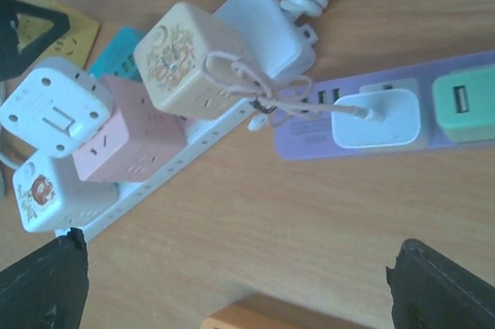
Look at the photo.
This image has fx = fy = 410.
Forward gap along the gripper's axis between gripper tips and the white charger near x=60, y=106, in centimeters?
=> around 16.5 cm
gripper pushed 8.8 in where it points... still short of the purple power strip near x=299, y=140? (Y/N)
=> N
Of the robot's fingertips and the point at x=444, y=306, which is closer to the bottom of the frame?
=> the point at x=444, y=306
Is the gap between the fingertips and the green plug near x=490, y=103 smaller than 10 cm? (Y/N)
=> N
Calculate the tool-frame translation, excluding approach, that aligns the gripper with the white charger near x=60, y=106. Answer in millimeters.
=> left: 116 mm, then down: 36 mm
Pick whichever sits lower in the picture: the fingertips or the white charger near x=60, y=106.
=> the fingertips
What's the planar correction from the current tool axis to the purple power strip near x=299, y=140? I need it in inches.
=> right: 1.5 in, then down: 2.2 in
